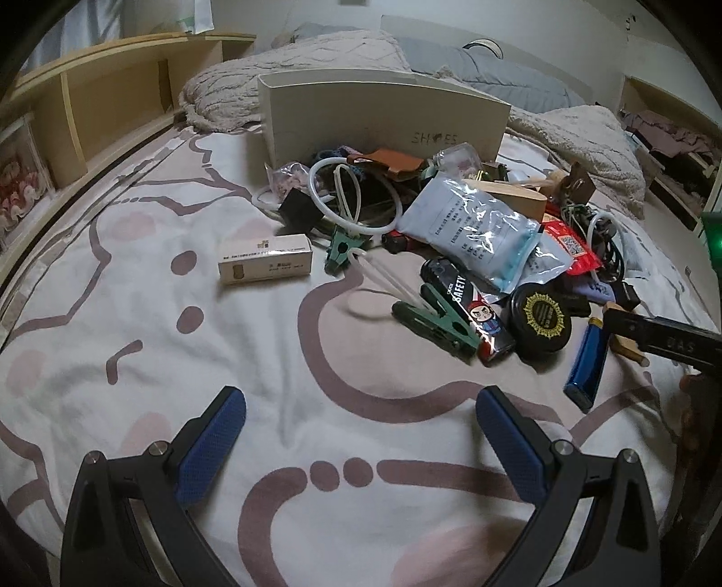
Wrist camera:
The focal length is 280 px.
Which is farther out, pixel <428, 388> or pixel <391, 216>?
Answer:
Pixel <391, 216>
Which is farther out, pixel <562, 263> or pixel <392, 372>?
Answer:
Pixel <562, 263>
So how far is pixel <433, 351> from pixel <392, 372> (meters)?
Answer:
0.026m
the depth at pixel <207, 289> (meters)?
Answer:
0.153m
What distance separates pixel <221, 313> from the camera (meters)?
Answer:
0.142m
What distance is pixel <433, 351> from the camera at (meters)?
Answer:
0.140m
If you measured straight from pixel <562, 263> to pixel <221, 313> with a ruler, what would you get (meters)?
Answer:
0.226m
